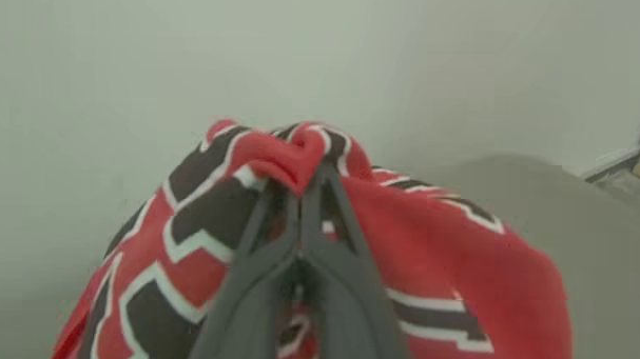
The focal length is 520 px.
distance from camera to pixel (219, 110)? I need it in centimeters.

It's about 48 centimeters away.

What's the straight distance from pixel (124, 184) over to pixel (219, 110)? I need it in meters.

That's roughly 0.11 meters.

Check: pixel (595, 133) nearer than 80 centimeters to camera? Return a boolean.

False

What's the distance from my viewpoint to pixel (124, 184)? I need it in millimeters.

449 millimeters or so.

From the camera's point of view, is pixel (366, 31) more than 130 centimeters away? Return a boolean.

False

